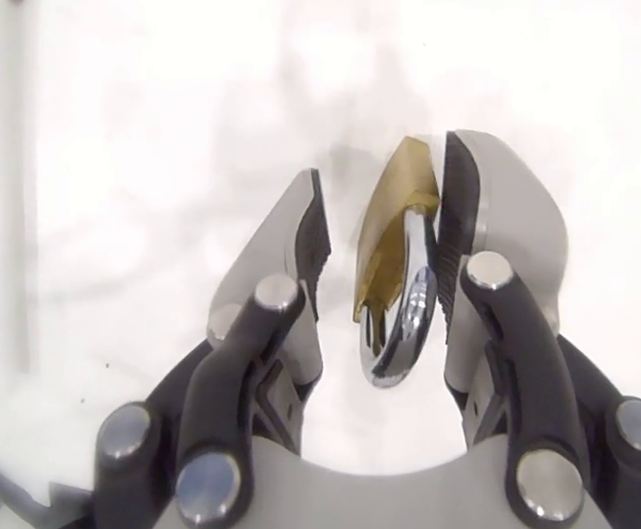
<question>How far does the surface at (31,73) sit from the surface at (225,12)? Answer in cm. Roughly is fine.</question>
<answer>The distance is about 6 cm.</answer>
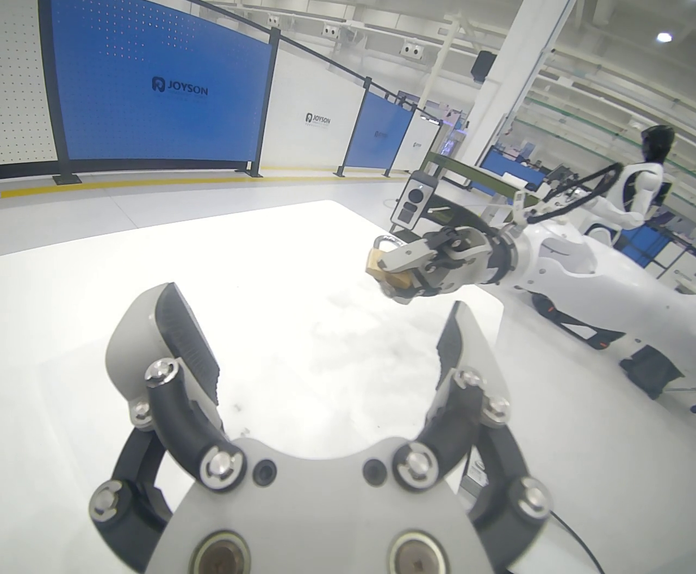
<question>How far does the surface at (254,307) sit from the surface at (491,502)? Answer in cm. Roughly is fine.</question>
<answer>The distance is about 35 cm.</answer>
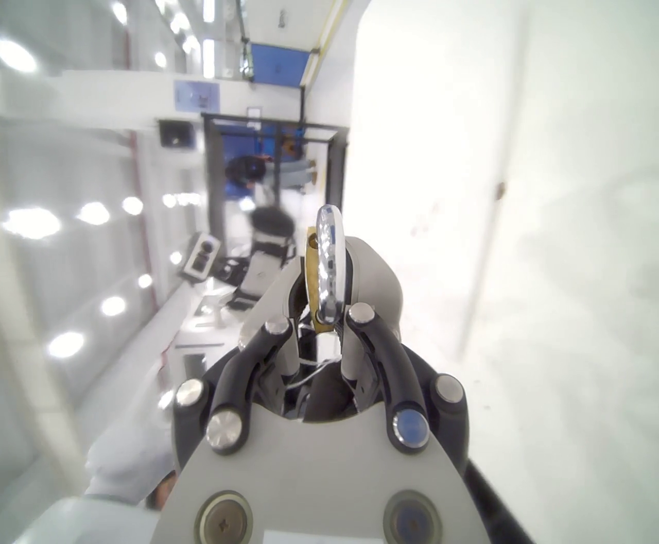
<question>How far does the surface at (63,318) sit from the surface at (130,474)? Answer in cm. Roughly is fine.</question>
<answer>The distance is about 487 cm.</answer>
